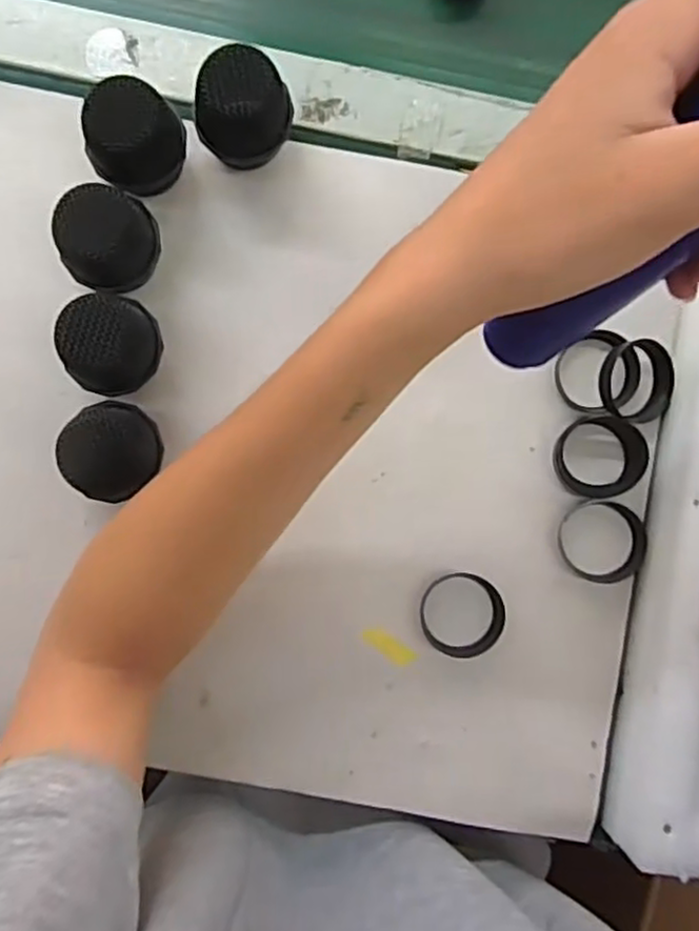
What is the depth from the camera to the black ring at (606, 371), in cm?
37.9
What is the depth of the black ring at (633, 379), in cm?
37.6
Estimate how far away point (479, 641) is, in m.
0.374
